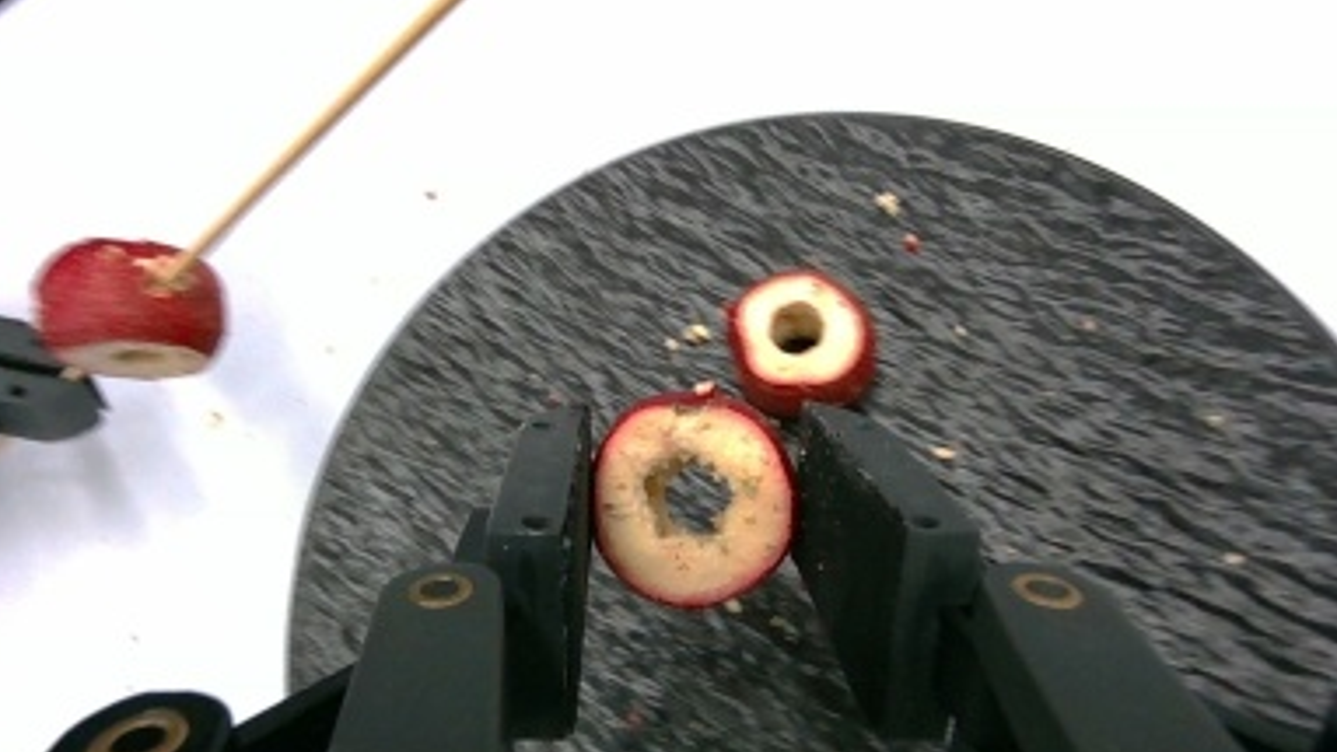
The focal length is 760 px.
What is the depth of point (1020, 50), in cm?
19.3
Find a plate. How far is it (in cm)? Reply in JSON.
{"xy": [1118, 344], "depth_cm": 14.6}
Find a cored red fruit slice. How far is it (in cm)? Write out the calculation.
Location: (659, 550)
Opposite edges: (696, 393), (696, 606)
Span in the image = 606 - 393 = 213 px
True span ≈ 2.4 cm
Distance = focal length × true span / span in the image = 760 × 2.4 / 213 = 8.6 cm
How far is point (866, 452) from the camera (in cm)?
8.5
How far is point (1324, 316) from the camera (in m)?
0.152
